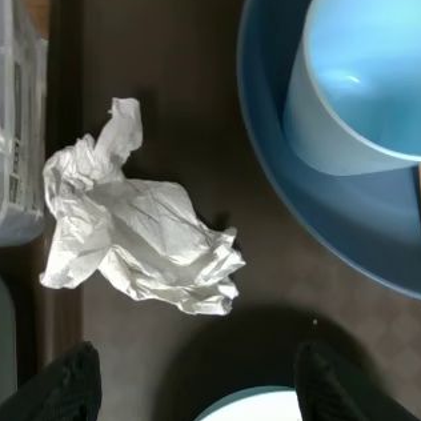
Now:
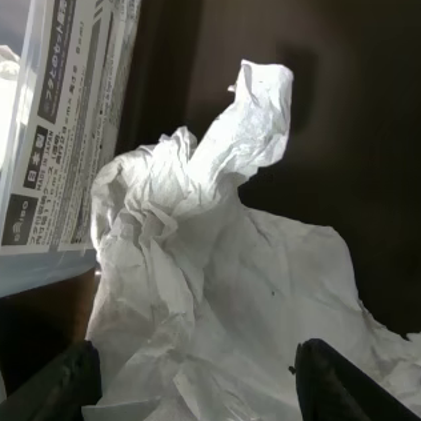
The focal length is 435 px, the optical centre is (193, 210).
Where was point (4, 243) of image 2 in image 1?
[9, 200]
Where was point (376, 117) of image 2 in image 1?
[192, 120]
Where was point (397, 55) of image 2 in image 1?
[198, 85]
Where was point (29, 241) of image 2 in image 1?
[16, 202]
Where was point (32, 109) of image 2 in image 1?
[13, 134]
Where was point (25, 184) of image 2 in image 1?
[14, 171]
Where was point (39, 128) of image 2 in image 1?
[16, 143]
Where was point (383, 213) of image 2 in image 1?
[204, 171]
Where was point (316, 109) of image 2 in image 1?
[159, 120]
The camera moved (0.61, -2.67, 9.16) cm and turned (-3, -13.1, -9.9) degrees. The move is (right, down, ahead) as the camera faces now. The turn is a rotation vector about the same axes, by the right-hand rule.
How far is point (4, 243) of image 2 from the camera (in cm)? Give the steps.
In image 1: (9, 200)
Lens distortion: small
Corrected for the turn = (9, 200) rotated by (3, 13.1, 9.9) degrees = (123, 157)
Parallax in x = 123 - 4 = 119 px
Pixels from centre = 123 - 193 = -70 px
Depth = (focal length · move right - pixels from centre · move ahead) / parallax = (435 · 0.61 - (-70) · 9.16) / 119 = (265.35 - (-641.2)) / 119 = 906.55 / 119 = 7.6 cm
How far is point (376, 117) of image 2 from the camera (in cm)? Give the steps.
In image 1: (192, 120)
Lens distortion: small
Corrected for the turn = (192, 120) rotated by (3, 13.1, 9.9) degrees = (312, 103)
Parallax in x = 312 - 376 = -64 px
Pixels from centre = 312 - 193 = 119 px
Depth = (focal length · move right - pixels from centre · move ahead) / parallax = (435 · 0.61 - 119 · 9.16) / (-64) = (265.35 - 1090.04) / (-64) = -824.69 / (-64) = 12.9 cm
